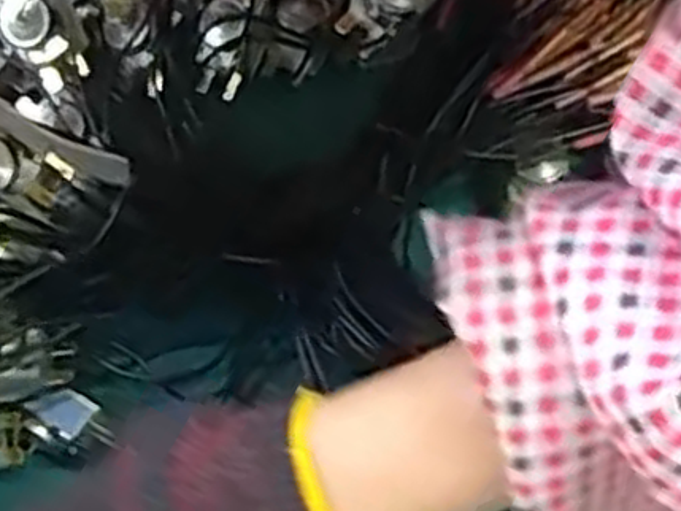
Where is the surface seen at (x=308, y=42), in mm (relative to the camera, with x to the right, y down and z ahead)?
(-16, -100, 507)

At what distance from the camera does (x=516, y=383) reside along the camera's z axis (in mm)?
265

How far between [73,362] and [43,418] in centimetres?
2.7

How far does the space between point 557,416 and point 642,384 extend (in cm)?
3.2

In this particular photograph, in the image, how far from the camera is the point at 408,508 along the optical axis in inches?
11.48

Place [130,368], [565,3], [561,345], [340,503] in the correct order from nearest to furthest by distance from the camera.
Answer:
[561,345]
[340,503]
[130,368]
[565,3]

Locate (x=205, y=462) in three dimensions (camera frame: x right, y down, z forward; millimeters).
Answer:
(-42, 65, 313)

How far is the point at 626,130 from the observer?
0.893ft

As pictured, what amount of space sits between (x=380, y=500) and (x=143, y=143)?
10.26 inches

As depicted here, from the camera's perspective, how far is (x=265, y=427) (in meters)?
0.309

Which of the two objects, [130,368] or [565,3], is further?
[565,3]

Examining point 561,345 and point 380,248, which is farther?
point 380,248

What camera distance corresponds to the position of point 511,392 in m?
0.265

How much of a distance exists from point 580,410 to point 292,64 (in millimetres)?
295

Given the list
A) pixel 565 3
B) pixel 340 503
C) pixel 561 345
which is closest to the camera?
pixel 561 345

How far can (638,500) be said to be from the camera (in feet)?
1.014

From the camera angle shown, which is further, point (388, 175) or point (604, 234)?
point (388, 175)

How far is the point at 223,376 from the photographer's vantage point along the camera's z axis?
0.437 meters

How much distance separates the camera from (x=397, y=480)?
0.292 meters

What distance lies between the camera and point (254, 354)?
447 mm

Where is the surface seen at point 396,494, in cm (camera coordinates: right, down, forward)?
(1.6, 6.9, 29.2)

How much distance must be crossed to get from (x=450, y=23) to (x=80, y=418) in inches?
9.62

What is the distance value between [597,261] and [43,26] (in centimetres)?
29.9
